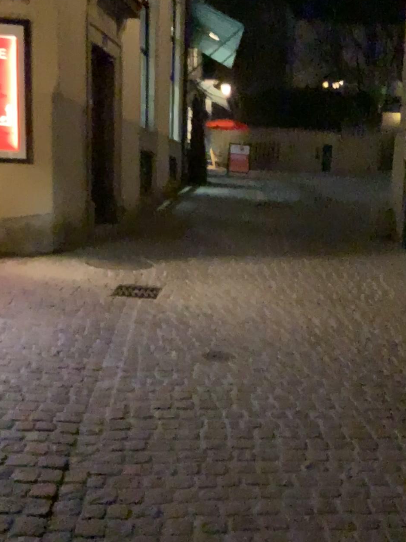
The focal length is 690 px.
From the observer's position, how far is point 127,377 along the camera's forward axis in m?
3.66

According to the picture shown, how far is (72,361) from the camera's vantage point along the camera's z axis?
12.7ft

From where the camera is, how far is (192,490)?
2.52 meters

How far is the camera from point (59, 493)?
248 cm

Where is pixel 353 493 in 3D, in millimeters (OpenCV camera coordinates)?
(551, 817, 2502)

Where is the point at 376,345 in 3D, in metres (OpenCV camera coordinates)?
(1.09, 0.47, 4.32)

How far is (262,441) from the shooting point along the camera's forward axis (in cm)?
293

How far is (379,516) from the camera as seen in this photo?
2349 millimetres

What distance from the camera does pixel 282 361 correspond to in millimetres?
3968

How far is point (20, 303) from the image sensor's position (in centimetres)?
497

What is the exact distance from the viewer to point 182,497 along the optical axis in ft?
8.13
